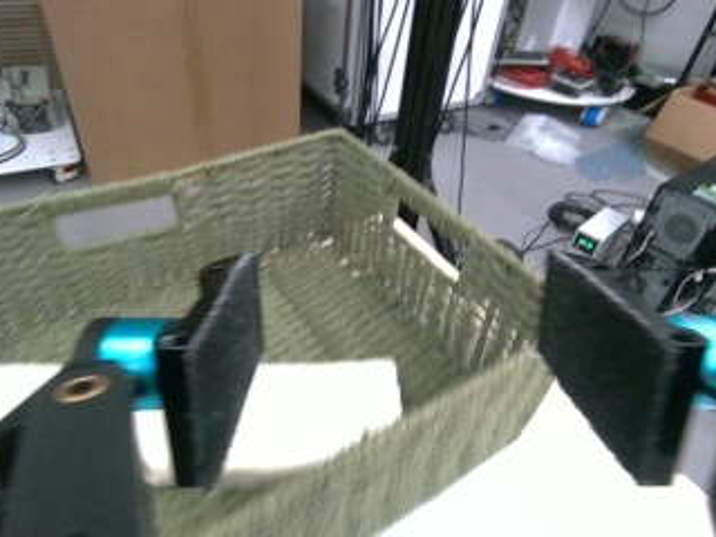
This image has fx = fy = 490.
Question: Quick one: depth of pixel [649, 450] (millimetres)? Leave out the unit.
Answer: 72

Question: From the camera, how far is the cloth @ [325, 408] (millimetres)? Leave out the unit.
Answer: 302

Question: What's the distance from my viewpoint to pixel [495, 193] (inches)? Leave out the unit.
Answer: 75.9

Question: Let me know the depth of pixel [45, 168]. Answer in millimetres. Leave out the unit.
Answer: 1687

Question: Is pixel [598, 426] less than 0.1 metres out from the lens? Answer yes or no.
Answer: yes

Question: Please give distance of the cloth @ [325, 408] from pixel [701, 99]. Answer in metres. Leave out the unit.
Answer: 2.554

